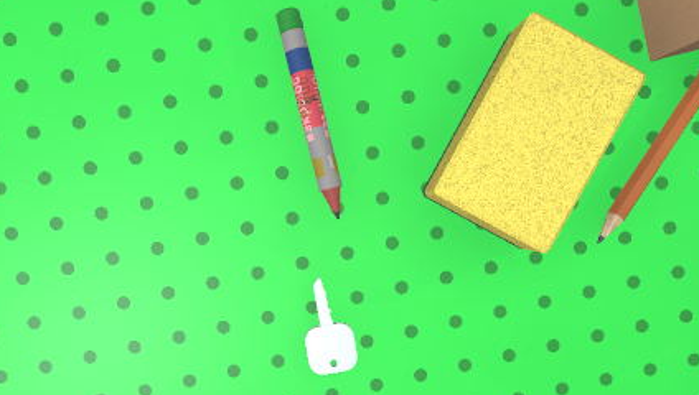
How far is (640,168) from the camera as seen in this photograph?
30.9cm

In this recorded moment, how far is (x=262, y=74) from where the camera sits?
305 mm

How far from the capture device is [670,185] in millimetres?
317

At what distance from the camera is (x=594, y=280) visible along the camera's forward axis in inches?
12.34

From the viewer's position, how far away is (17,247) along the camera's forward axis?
294 mm

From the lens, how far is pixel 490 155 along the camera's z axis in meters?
0.277

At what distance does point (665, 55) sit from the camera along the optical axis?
0.304 metres
